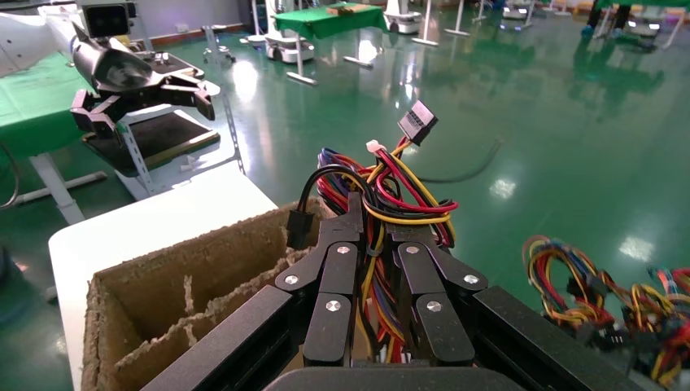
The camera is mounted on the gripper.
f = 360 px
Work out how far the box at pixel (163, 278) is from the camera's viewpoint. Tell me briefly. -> Roughly 0.6 metres.
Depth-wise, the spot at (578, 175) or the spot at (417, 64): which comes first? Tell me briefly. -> The spot at (578, 175) is closest.
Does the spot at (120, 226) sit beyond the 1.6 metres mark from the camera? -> No.
